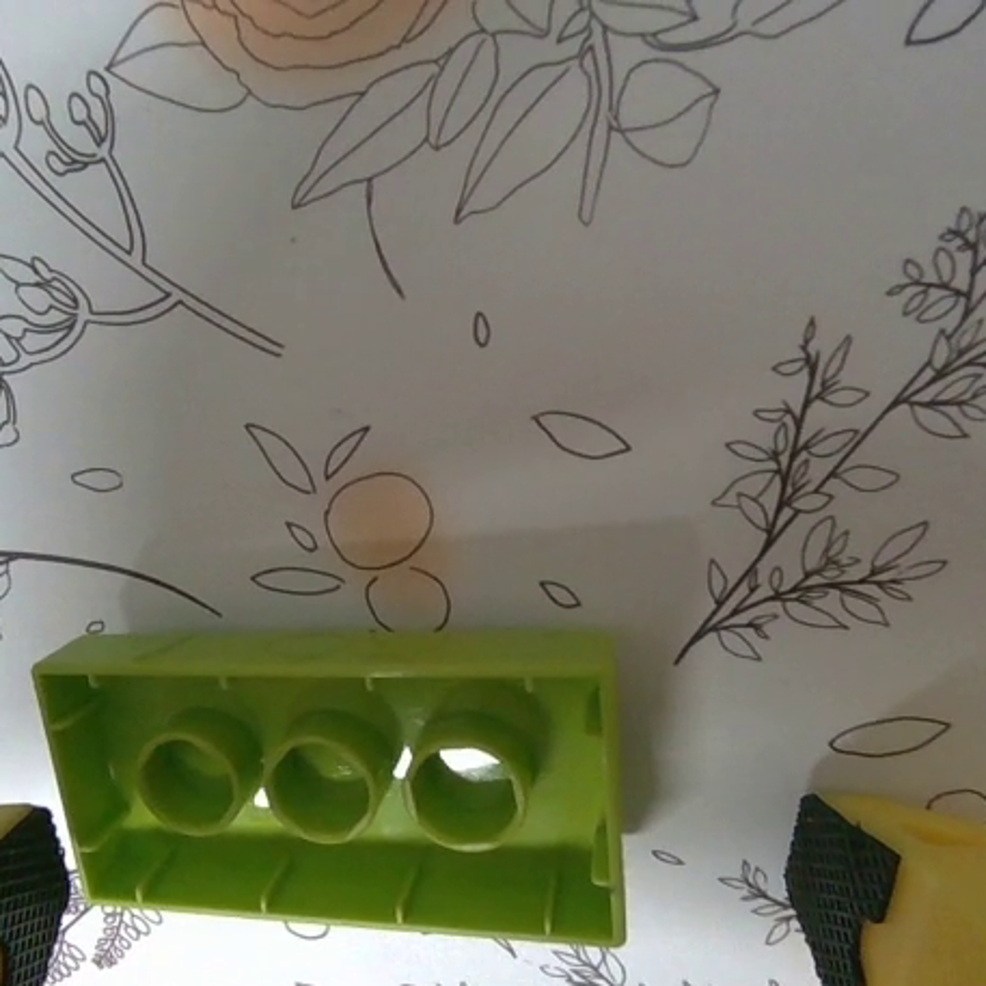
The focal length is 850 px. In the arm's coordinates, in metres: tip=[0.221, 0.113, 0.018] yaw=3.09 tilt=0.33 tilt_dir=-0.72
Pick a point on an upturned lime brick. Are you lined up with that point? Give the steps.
Upturned lime brick: pixel (335, 782)
Going straight down, the gripper lands at: (427, 838)
Error right in the picture: about -0.011 m
Error up in the picture: about 0.004 m
Picture right, in the arm's axes = (cos(yaw), sin(yaw)) = (cos(3.09), sin(3.09)) = (-0.999, 0.052)
Picture up, in the arm's axes = (-sin(yaw), cos(yaw)) = (-0.052, -0.999)
Move = error right * picture right + error up * picture up = -0.011 * (-0.999, 0.052) + 0.004 * (-0.052, -0.999) = (0.011, -0.005) m
New position = tip + move = (0.221, 0.113) + (0.011, -0.005) = (0.232, 0.108) m
Length of the move = sqrt(0.011^2 + (-0.005)^2) = 0.012 m
Lined up (within 0.02 m)? 0.012 < 0.02, so yes
